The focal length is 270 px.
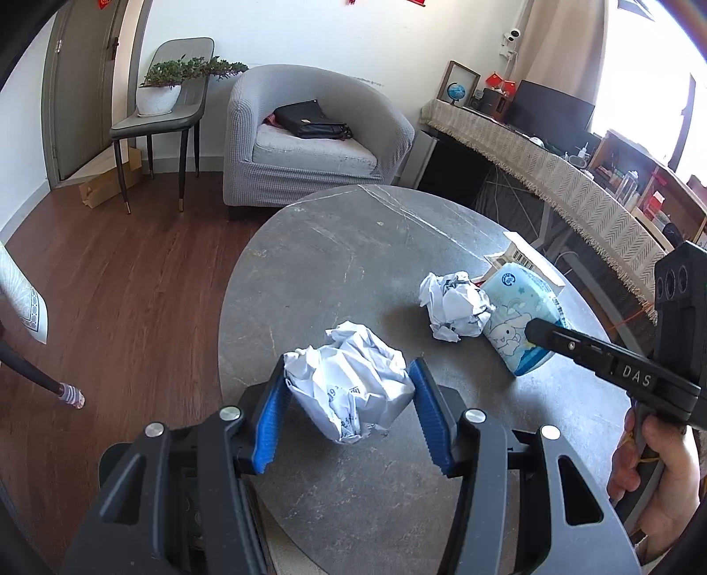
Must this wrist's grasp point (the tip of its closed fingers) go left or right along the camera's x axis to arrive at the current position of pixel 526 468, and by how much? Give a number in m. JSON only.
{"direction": "right", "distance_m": 0.054}

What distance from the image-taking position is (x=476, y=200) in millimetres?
1628

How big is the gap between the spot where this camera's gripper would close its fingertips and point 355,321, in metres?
0.048

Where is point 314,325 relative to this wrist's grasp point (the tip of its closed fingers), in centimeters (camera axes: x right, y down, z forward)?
(-2.2, -1.5, 3.4)

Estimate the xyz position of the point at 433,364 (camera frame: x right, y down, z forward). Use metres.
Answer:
(0.054, 0.046, 0.167)

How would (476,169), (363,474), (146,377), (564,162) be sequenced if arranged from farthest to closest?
(476,169), (564,162), (146,377), (363,474)

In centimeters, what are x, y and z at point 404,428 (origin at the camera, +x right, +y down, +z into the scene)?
(2.9, 7.3, 13.1)

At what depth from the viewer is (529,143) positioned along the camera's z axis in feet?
2.612

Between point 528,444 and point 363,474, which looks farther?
point 363,474

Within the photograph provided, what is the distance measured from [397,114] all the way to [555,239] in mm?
904

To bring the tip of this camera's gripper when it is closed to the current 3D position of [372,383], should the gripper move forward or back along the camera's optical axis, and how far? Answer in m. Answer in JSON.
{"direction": "back", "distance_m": 0.032}

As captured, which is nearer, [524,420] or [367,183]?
[524,420]

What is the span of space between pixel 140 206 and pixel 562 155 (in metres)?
1.970

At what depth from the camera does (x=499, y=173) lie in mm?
1424

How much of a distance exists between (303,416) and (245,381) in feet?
0.115

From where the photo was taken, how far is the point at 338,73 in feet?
3.526

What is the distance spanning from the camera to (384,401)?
3.76 inches

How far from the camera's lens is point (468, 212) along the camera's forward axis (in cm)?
38.6

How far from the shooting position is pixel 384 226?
274 mm

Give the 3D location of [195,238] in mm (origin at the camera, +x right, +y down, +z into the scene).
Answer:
(-617, -217, 933)

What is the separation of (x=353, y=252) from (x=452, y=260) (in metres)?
0.109

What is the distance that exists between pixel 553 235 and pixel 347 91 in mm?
1202

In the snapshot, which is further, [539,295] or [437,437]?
[539,295]

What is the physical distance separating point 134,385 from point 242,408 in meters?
0.704

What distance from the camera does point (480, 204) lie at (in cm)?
161.5

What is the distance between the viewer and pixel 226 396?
0.118 m

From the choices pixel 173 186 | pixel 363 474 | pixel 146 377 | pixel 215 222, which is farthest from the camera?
pixel 173 186
